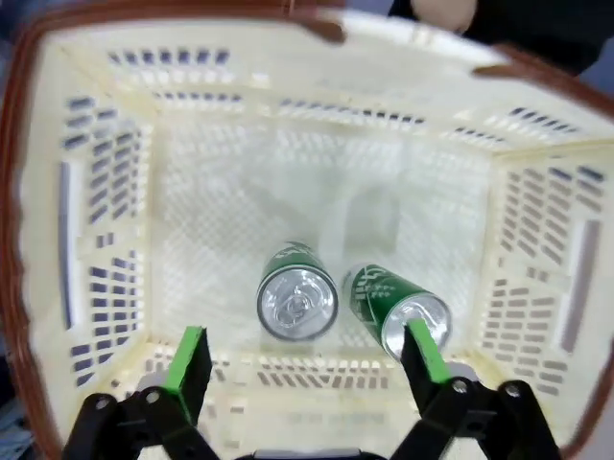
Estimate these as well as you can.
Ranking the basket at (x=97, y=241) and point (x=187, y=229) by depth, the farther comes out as point (x=187, y=229).
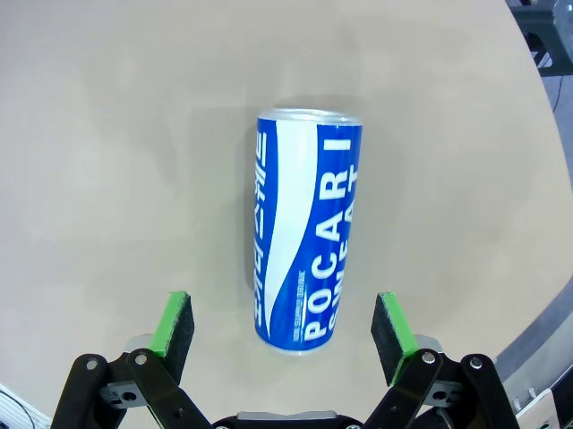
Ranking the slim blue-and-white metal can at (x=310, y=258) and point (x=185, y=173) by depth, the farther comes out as point (x=185, y=173).
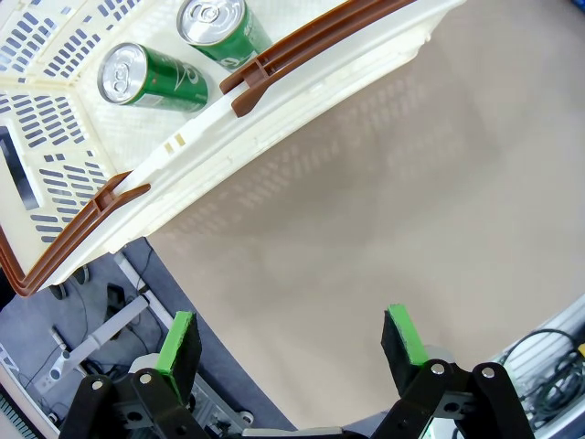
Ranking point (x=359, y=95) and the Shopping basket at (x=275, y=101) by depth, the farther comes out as point (x=359, y=95).
